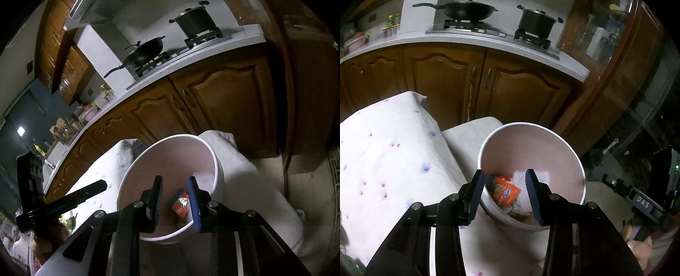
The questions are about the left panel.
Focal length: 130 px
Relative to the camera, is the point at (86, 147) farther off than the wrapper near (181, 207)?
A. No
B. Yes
B. Yes
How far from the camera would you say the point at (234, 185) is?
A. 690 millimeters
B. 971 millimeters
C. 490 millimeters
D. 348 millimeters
D. 348 millimeters
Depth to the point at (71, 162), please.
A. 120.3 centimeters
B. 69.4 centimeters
A. 120.3 centimeters
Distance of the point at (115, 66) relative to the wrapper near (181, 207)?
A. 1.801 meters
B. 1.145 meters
B. 1.145 meters
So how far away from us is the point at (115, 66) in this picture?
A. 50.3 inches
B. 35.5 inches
B. 35.5 inches
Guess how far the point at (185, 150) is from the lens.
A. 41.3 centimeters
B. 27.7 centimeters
B. 27.7 centimeters
